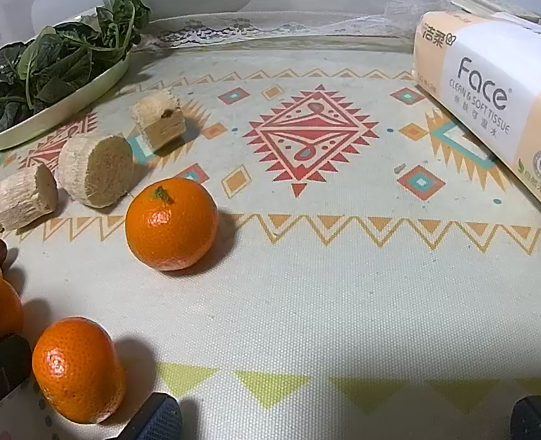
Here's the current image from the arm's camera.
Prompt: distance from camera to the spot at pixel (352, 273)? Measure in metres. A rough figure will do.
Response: Looks like 0.14 metres.

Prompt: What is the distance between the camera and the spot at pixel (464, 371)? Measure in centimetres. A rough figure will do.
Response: Looks like 10 centimetres.

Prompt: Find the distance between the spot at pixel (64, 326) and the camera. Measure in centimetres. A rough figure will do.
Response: The depth is 10 centimetres.

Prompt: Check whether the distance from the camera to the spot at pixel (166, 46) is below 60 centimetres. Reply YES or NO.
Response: YES

